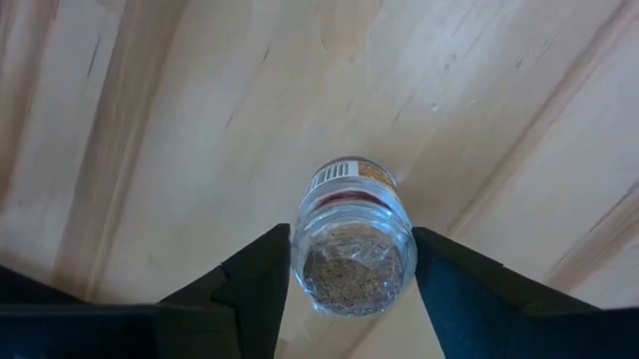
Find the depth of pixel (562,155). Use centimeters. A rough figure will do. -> 13 cm.
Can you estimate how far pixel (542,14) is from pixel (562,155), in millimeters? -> 56 mm.
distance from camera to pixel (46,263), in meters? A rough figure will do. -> 0.17 m.
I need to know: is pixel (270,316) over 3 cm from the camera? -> Yes.
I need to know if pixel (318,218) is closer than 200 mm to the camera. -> Yes.
